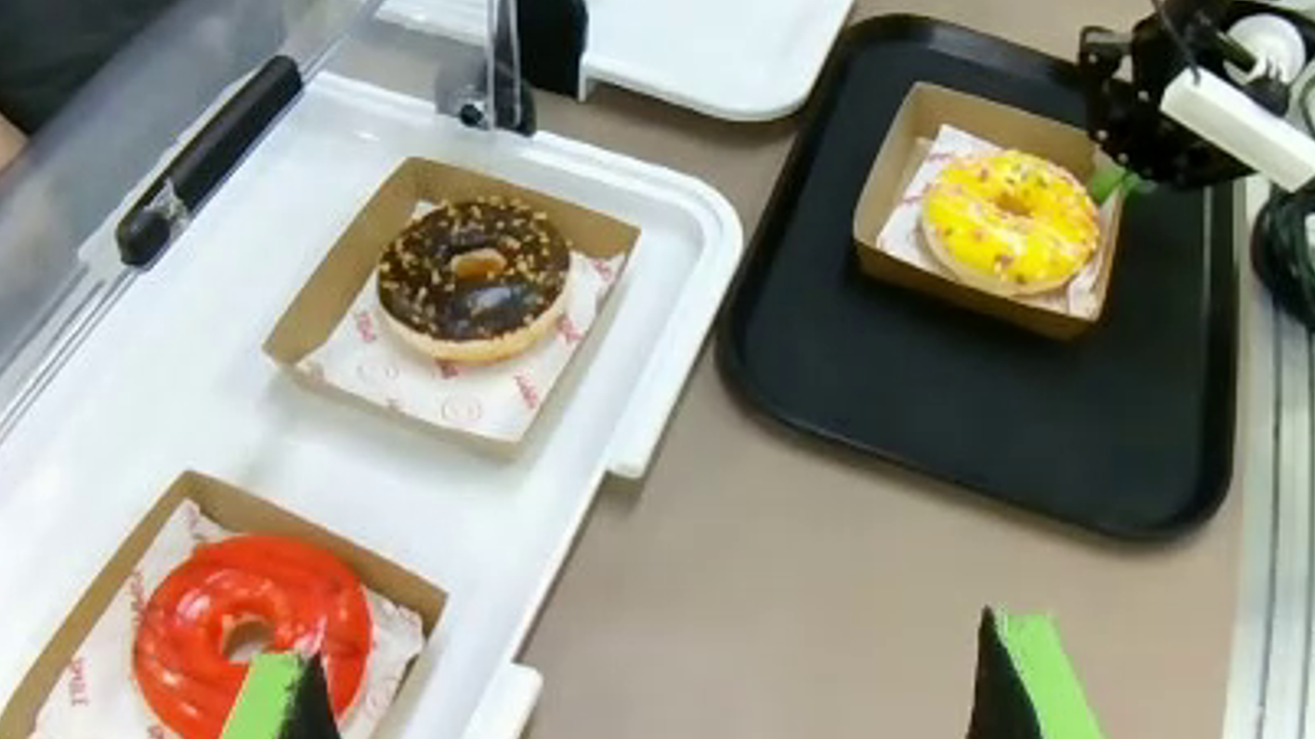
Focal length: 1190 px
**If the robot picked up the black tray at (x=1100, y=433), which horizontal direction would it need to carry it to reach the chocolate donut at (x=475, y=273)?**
Left

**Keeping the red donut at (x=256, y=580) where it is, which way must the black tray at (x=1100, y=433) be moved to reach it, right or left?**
Left

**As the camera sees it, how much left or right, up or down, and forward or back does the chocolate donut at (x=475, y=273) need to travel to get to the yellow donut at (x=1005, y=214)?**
Right: 26.9 cm, up: 3.2 cm, forward: 3.0 cm

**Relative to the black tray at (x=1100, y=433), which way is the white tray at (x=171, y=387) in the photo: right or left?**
Left

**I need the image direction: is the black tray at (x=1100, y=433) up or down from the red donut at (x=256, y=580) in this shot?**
Up

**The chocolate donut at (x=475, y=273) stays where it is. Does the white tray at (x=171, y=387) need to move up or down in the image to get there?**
Up

